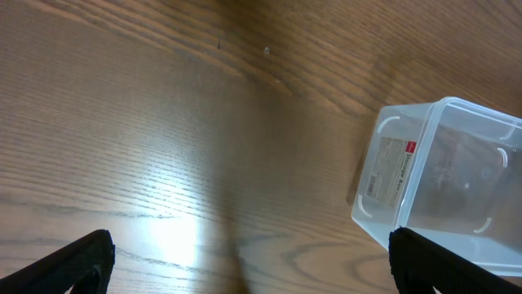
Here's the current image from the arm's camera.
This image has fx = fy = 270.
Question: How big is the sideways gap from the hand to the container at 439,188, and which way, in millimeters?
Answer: From here, 285 millimeters right.

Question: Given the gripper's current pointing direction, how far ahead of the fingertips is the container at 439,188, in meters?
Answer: Estimated 0.282 meters.

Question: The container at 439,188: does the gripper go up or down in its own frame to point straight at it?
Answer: Go down.

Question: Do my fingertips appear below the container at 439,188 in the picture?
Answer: Yes.

